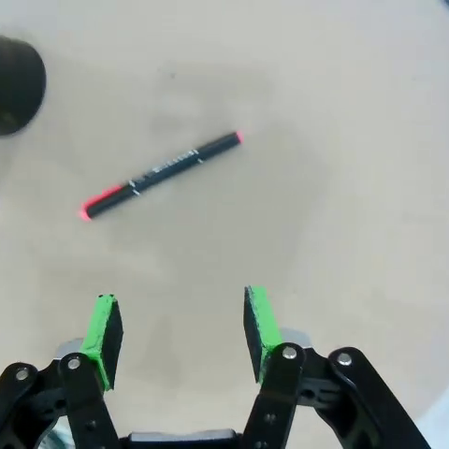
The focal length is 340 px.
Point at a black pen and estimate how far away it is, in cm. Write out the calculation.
Location: (160, 174)
Edge pixels: (81, 213), (240, 136)
Size in the image = sqrt((240 - 81)^2 + (213 - 136)^2) = 177 px
Real size: about 13.2 cm
Distance from the camera = focal length * real size / size in the image = 340 * 13.2 / 177 = 25.4 cm
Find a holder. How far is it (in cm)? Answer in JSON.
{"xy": [8, 82], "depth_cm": 18.0}
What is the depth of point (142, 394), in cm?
32.0
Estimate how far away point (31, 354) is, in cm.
31.2
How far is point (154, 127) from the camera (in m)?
0.236
